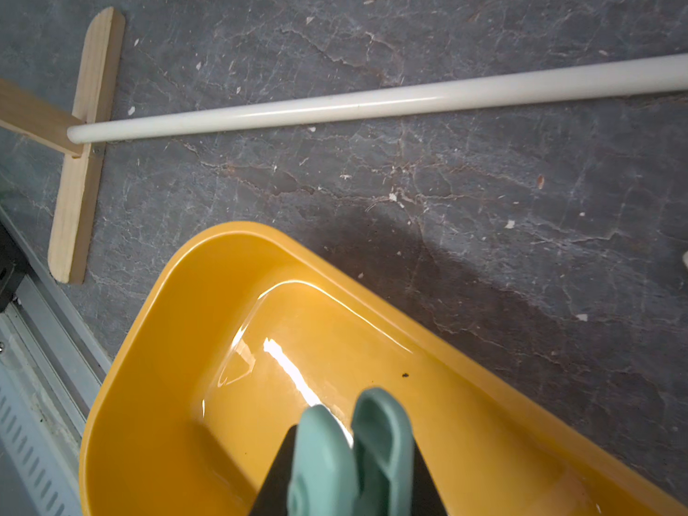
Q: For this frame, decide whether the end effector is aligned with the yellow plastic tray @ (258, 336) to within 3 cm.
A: no
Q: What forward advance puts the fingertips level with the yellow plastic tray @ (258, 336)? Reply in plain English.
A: Measured along the approach axis, the fingertips are short of the yellow plastic tray @ (258, 336) by 9.9 cm.
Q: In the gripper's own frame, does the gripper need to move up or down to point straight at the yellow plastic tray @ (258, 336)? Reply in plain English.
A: For pointing at the yellow plastic tray @ (258, 336), the required vertical shift in the gripper's own frame is down.
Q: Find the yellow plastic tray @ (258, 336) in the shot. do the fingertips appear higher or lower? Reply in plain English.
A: The fingertips are lower in the shot.
